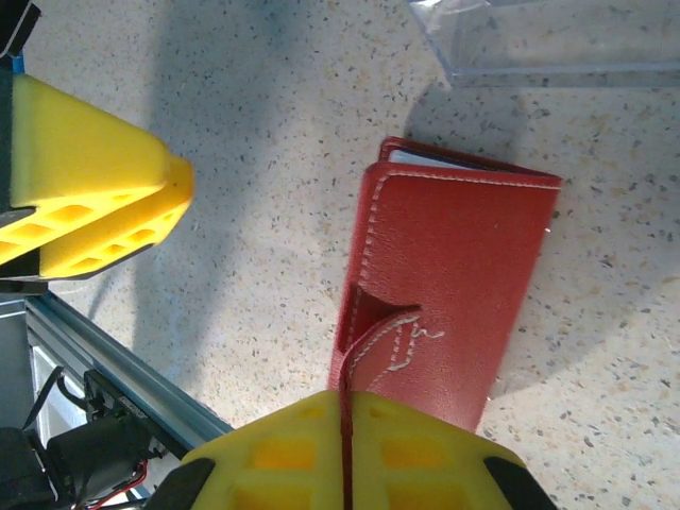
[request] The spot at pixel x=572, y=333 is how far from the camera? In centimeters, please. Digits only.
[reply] 15.4
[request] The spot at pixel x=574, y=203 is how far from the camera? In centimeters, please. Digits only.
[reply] 14.7
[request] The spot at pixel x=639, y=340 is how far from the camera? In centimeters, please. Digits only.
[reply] 14.1
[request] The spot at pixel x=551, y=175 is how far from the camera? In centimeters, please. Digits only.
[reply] 14.6
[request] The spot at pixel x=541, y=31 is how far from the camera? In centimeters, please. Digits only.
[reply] 14.6
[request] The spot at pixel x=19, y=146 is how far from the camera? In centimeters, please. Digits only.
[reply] 10.0
